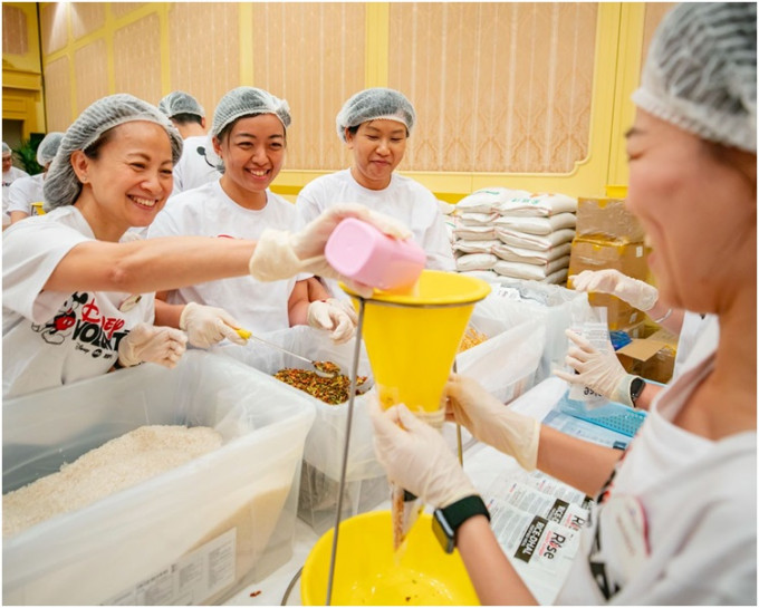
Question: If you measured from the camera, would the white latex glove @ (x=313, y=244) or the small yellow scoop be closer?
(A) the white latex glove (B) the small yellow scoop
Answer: (A)

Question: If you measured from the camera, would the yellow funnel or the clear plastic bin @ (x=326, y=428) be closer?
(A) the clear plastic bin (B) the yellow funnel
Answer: (B)

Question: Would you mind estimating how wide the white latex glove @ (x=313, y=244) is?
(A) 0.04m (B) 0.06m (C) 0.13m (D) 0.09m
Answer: (D)

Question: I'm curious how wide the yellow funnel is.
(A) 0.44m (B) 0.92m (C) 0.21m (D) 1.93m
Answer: (C)

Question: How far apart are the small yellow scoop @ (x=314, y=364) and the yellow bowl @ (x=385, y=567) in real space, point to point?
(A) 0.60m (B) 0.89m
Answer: (A)

